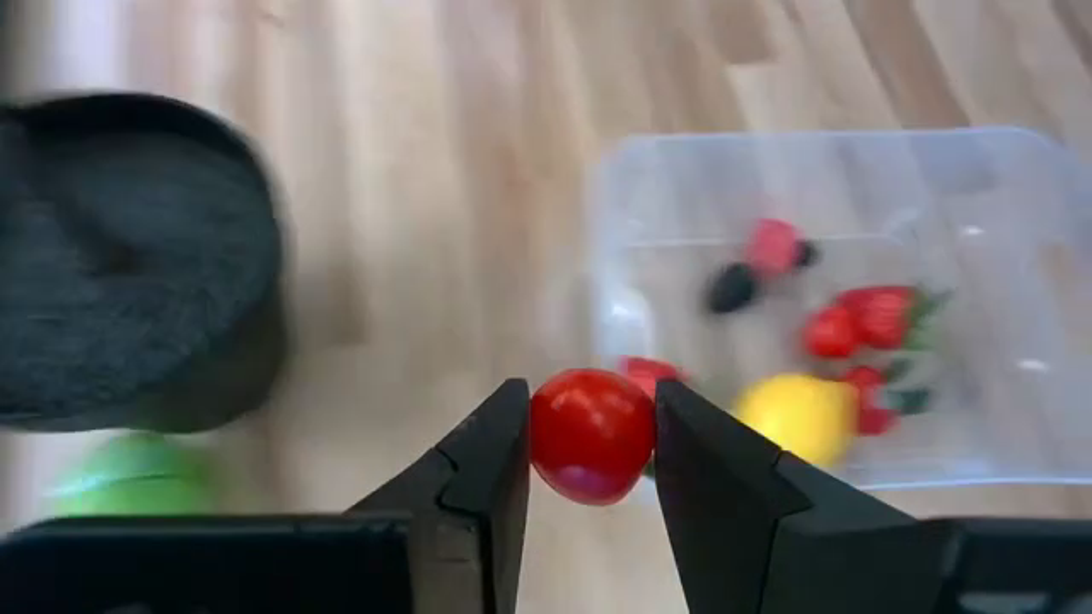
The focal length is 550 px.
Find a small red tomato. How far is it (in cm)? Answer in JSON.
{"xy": [591, 434], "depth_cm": 9.6}
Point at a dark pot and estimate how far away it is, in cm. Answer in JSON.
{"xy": [130, 256], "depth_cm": 18.4}
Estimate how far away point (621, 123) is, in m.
0.300
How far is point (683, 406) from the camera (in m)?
0.091
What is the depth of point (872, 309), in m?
0.249
